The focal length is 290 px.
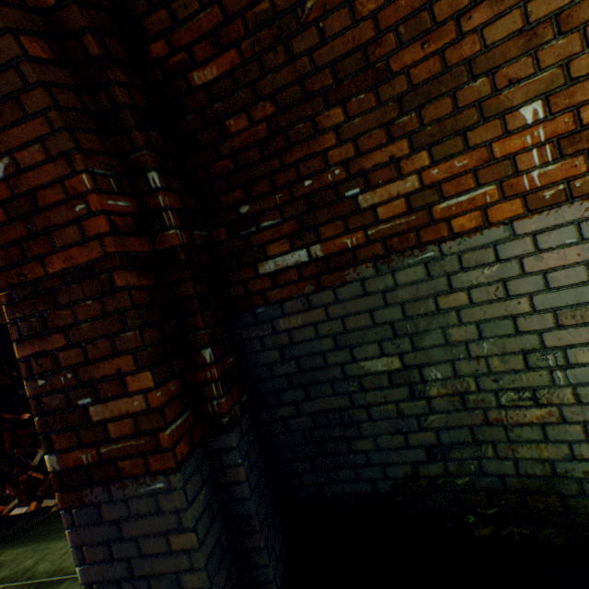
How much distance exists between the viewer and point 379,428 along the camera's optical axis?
1.76m

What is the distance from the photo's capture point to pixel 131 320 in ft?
4.33

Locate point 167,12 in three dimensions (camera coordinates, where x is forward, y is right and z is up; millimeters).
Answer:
(1497, -648, 1434)

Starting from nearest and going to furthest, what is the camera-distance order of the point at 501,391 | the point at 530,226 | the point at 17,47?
the point at 17,47, the point at 530,226, the point at 501,391

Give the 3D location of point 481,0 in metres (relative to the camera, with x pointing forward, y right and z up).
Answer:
(1.25, 0.79, 1.24)

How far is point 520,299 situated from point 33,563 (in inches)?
181

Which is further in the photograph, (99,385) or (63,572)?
(63,572)

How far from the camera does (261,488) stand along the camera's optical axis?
1.75 m

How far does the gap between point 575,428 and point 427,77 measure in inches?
71.3

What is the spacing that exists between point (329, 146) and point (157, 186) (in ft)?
3.07

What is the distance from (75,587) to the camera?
2.38 meters

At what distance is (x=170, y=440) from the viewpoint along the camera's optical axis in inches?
52.7

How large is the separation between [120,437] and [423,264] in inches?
67.9

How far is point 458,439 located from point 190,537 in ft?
4.71

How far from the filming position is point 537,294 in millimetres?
1393

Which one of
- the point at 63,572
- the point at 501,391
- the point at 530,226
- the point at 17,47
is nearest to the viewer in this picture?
the point at 17,47

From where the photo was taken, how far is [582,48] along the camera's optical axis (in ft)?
3.87

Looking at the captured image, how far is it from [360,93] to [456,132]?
0.52 m

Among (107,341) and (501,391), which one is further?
(501,391)

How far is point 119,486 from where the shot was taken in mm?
1369

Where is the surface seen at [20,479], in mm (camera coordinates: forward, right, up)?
(5309, -4935, -3326)

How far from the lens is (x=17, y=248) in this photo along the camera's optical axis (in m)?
1.34

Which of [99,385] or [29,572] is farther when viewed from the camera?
[29,572]
